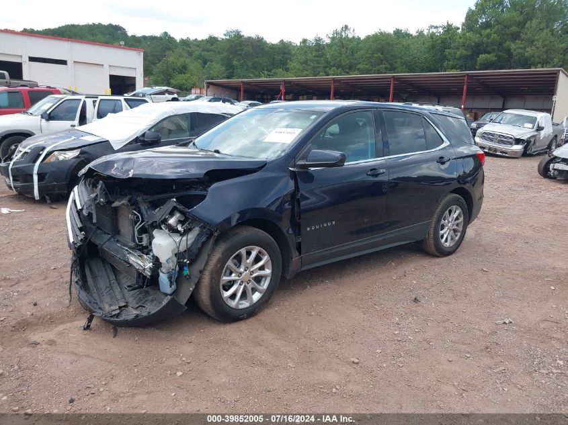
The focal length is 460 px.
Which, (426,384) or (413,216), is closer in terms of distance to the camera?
(426,384)

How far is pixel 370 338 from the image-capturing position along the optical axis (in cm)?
378

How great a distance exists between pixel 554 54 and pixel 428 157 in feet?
170

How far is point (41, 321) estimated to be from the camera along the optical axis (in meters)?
3.80

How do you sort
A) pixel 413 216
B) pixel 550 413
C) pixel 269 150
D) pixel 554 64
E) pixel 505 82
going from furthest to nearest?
1. pixel 554 64
2. pixel 505 82
3. pixel 413 216
4. pixel 269 150
5. pixel 550 413

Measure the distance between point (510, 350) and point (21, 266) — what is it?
4840 millimetres

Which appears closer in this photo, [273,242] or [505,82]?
[273,242]

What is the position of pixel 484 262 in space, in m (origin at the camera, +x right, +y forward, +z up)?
(2.52, 5.75, -0.63)

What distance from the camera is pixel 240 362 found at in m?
3.36

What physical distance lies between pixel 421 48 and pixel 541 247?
60259 mm

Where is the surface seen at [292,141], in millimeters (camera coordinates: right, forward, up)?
(75, 4250, 664)

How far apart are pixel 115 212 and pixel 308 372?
2.20 metres

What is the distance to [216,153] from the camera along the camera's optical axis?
4516mm

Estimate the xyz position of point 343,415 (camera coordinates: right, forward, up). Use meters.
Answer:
(0.37, 2.85, -1.27)

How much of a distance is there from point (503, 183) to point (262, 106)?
8.83 metres

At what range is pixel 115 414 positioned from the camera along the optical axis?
2.76 meters

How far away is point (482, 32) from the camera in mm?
52062

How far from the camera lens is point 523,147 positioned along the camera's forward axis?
16.8 meters

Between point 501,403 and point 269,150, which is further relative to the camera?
point 269,150

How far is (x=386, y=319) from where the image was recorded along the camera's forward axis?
13.6 feet

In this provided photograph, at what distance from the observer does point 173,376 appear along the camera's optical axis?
125 inches

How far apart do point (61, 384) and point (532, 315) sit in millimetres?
4062

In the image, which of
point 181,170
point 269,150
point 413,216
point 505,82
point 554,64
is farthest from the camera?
point 554,64
